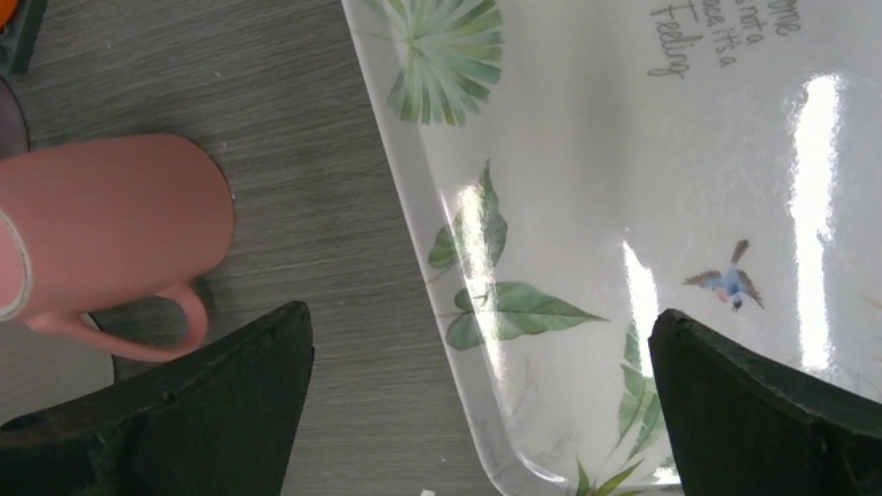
1. If I push the pink mug from its right side, will it move away from the centre or toward the centre of the photo?
Away from the centre.
2. Suppose the image is cut down the middle and the two halves trade places. Would the pink mug then sit in the left-hand half?
No.
